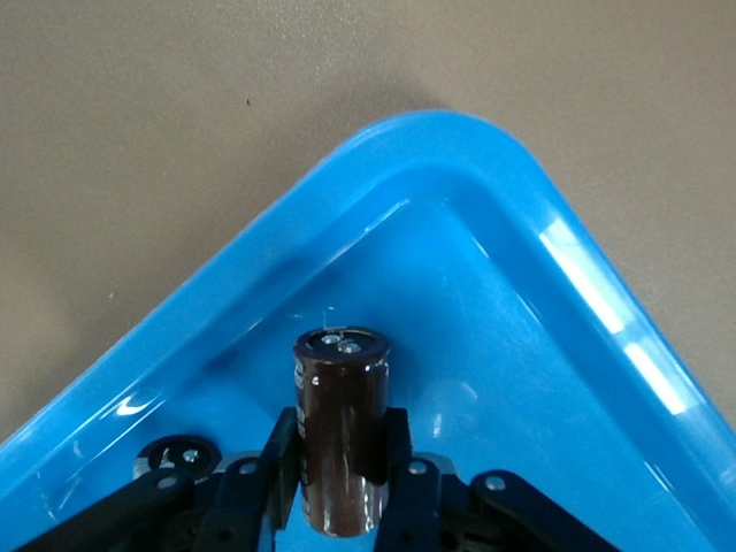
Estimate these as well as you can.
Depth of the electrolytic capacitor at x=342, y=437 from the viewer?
13.4cm.
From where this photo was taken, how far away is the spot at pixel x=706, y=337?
It's about 15.0cm away.
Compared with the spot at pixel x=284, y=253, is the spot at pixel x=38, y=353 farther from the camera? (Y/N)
Y.
